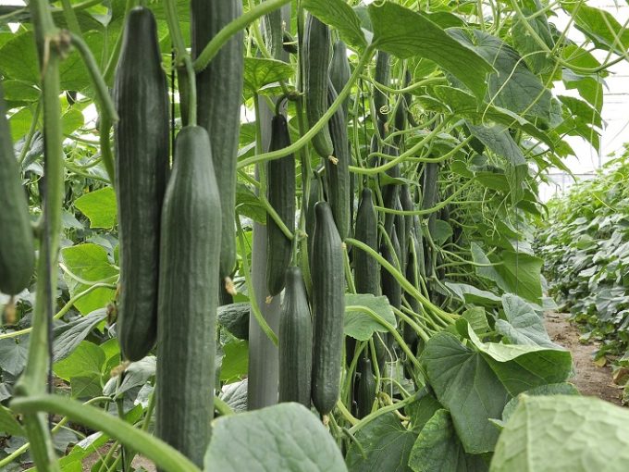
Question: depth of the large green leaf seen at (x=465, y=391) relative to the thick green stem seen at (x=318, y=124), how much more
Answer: 13 inches.

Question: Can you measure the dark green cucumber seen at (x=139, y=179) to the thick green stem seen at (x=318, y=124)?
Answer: 10 inches.

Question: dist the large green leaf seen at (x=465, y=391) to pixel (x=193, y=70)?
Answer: 27 inches.

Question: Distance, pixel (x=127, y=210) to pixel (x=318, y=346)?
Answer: 13 inches.

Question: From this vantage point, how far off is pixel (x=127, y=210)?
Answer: 33 inches.

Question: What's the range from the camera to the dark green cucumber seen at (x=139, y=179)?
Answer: 33 inches.

